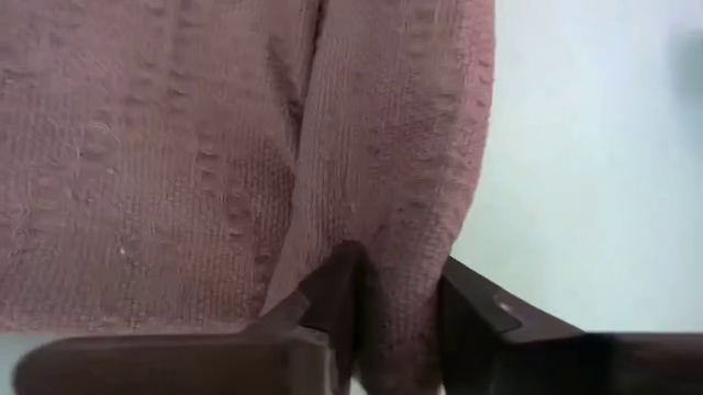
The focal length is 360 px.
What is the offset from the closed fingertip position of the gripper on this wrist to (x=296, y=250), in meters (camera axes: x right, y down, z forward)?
(-0.029, -0.003, 0.007)

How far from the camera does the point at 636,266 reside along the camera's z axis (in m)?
0.19

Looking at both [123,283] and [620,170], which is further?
[620,170]

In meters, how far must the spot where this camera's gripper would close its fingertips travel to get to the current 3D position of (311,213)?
0.03

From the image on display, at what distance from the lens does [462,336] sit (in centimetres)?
7.2

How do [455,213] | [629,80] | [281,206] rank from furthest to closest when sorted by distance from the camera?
[629,80]
[281,206]
[455,213]

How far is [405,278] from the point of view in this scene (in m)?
0.09

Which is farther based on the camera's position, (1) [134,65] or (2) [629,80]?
(2) [629,80]

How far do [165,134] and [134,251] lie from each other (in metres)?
0.04

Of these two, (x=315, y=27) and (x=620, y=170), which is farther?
(x=620, y=170)

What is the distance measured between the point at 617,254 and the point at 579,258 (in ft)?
0.10

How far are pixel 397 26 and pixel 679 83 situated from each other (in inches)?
7.78

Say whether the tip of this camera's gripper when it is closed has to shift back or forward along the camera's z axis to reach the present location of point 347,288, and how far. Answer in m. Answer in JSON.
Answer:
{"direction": "back", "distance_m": 0.031}

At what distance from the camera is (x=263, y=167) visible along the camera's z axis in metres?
0.12

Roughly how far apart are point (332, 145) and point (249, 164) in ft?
0.10

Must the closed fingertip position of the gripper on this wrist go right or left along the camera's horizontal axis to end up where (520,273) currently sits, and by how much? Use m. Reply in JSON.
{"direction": "right", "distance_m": 0.064}

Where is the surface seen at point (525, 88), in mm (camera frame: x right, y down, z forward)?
(74, -49, 153)

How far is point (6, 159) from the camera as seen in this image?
0.10 meters

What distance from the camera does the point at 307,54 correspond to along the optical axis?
0.13 m

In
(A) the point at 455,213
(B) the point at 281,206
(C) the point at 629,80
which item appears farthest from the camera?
(C) the point at 629,80

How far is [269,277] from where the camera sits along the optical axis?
0.12 metres

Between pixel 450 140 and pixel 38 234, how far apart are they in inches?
4.62

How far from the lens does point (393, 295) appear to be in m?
0.09

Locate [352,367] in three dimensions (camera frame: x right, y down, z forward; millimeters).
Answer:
(-1, 43, 92)

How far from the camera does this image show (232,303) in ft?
0.39

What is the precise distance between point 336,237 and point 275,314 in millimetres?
45

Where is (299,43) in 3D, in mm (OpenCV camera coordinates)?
(-20, -56, 126)
